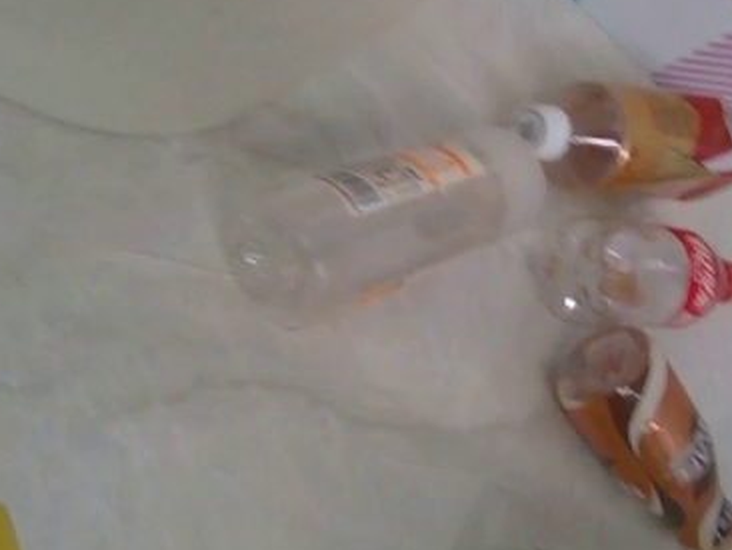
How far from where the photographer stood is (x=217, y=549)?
1.002ft

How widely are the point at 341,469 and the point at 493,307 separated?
0.130 meters

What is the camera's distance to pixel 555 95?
0.467 m

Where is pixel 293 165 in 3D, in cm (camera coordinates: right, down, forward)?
(-3.4, -5.2, 36.8)

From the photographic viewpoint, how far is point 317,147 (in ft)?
1.242

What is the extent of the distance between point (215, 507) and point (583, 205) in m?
0.295

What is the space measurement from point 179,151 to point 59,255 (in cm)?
6.9

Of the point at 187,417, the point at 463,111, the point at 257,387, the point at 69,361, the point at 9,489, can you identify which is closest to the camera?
the point at 9,489

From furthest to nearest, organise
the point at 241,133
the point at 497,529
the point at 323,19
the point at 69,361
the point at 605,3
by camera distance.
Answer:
the point at 605,3
the point at 497,529
the point at 241,133
the point at 69,361
the point at 323,19

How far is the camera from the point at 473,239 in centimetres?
35.8

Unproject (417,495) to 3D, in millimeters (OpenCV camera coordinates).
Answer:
(24, 101, 365)

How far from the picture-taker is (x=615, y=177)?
43.9cm

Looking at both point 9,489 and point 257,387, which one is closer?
point 9,489

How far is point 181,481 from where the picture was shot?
0.304m

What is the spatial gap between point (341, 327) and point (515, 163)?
11.4cm

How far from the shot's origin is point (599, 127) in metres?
0.434

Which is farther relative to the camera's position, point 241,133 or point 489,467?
point 489,467

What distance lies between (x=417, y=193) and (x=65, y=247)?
141 mm

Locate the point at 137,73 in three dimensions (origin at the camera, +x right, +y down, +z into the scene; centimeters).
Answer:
(-7.7, -6.8, 26.5)

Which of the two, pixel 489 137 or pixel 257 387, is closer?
pixel 257 387

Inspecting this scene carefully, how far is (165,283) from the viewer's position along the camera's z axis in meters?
0.319

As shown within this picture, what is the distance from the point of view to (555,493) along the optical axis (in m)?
0.417

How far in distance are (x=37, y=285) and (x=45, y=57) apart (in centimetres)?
8.2
